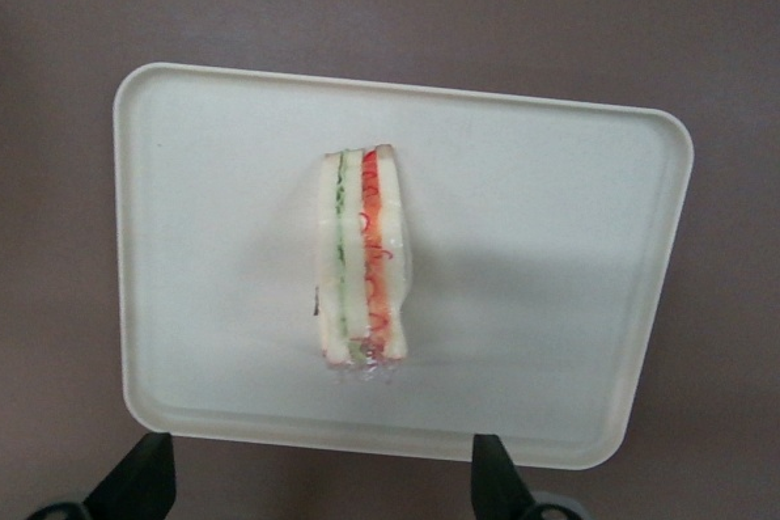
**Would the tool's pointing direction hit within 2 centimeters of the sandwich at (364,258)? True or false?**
false

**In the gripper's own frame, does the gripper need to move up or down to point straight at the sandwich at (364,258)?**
up

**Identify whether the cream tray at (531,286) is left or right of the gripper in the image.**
right

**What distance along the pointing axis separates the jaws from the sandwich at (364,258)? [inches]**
about 6.2 inches

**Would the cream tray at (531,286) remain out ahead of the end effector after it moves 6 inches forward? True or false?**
true

